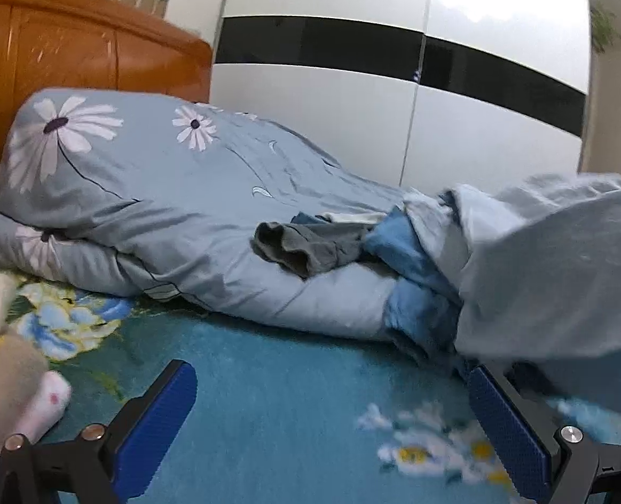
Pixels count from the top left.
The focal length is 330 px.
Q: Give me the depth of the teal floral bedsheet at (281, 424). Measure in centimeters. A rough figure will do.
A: Around 24cm
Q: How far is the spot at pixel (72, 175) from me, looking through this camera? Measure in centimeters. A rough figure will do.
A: Around 37cm
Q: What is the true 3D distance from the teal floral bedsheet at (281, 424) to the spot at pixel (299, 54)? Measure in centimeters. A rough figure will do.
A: Around 165cm
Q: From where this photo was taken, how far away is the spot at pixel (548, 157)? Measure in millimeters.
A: Around 1379mm
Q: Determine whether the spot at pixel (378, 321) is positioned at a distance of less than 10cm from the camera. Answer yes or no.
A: No
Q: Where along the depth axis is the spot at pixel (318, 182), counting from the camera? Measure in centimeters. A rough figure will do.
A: Around 104cm
